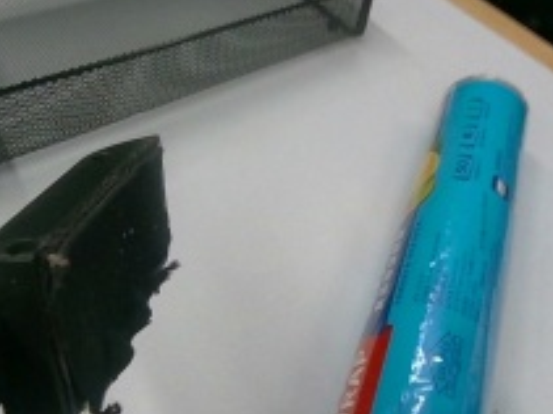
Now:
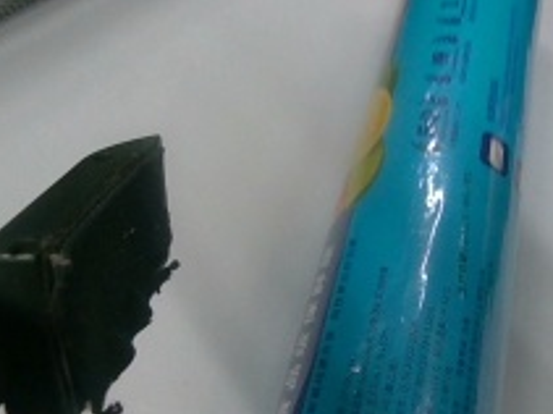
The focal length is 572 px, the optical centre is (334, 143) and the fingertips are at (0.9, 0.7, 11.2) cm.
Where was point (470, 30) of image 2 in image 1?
[485, 123]
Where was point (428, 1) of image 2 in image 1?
[459, 105]
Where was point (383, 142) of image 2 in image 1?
[434, 177]
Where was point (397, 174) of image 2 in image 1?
[442, 191]
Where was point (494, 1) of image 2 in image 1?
[500, 109]
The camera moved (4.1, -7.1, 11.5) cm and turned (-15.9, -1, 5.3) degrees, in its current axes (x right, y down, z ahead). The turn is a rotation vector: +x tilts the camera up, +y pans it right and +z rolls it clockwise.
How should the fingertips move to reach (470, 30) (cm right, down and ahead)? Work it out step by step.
In image 1: (485, 123)
Lens distortion: small
Without the rotation = (485, 123) rotated by (15.9, 1, -5.3) degrees = (494, -58)
Shift in y = -58 - 30 = -88 px
Pixels from centre = -58 - 143 = -201 px
Depth = (focal length · move down - pixels from centre · move ahead) / shift = (572 · (-7.1) - (-201) · 11.5) / (-88) = (-4061.2 - (-2311.5)) / (-88) = -1749.7 / (-88) = 19.9 cm
Right of the camera = (x - centre x) · depth / focal length = (470 - 334) · 19.9 / 572 = 4.7 cm
Down from the camera = (y - centre y) · depth / focal length = (30 - 143) · 19.9 / 572 = -3.9 cm
From the fingertips = (right, down, depth) - fingertips = (4.7, -3.9, 19.9) - (0.9, 0.7, 11.2) = (3.8, -4.6, 8.7) cm
Between the fingers? no
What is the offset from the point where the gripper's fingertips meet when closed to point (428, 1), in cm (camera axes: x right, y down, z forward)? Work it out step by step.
In image 1: (459, 105)
Lens distortion: small
Without the rotation = (459, 105) rotated by (15.9, 1, -5.3) degrees = (466, -75)
Shift in y = -75 - 1 = -76 px
Pixels from centre = -75 - 143 = -218 px
Depth = (focal length · move down - pixels from centre · move ahead) / shift = (572 · (-7.1) - (-218) · 11.5) / (-76) = (-4061.2 - (-2507)) / (-76) = -1554.2 / (-76) = 20.4 cm
Right of the camera = (x - centre x) · depth / focal length = (428 - 334) · 20.4 / 572 = 3.4 cm
Down from the camera = (y - centre y) · depth / focal length = (1 - 143) · 20.4 / 572 = -5.1 cm
From the fingertips = (right, down, depth) - fingertips = (3.4, -5.1, 20.4) - (0.9, 0.7, 11.2) = (2.5, -5.8, 9.2) cm
Between the fingers? no
